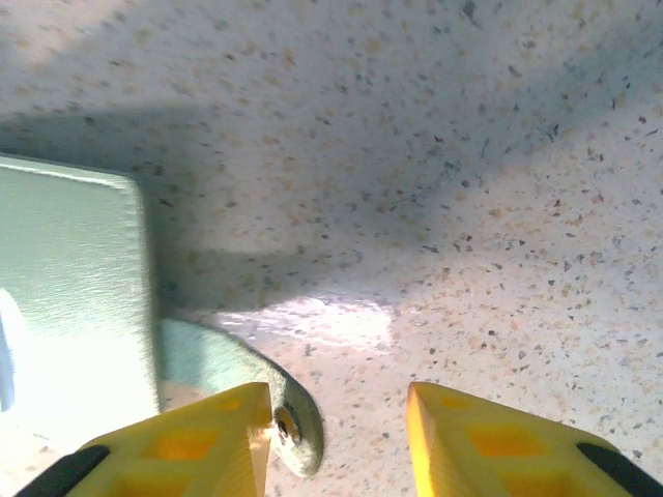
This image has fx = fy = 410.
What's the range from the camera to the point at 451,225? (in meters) The camera is 0.128 m from the point at 451,225.
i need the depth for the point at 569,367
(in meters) Approximately 0.143 m.
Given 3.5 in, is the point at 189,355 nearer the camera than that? no
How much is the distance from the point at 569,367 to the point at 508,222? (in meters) I'd say 0.060 m.
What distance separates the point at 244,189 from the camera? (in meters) It's about 0.126 m away.
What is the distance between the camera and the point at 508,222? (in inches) 5.0 in from the camera.
